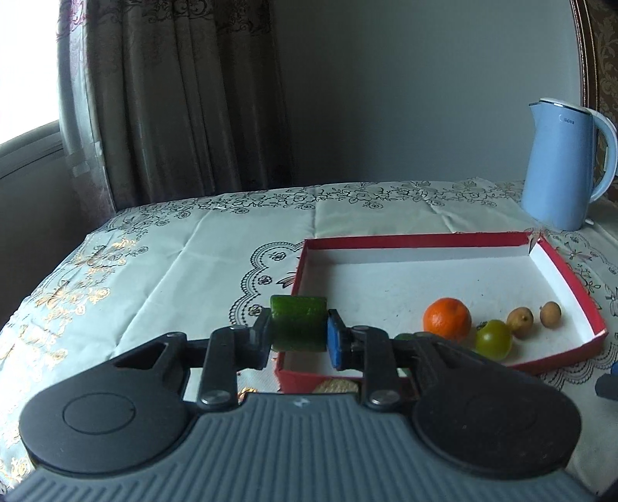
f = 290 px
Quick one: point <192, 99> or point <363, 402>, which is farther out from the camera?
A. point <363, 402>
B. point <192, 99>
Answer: B. point <192, 99>
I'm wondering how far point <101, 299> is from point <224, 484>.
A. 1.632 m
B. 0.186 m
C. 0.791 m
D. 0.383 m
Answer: D. 0.383 m
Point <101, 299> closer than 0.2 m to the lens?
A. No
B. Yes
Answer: A. No
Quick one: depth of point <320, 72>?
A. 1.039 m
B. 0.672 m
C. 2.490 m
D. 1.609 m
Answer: A. 1.039 m
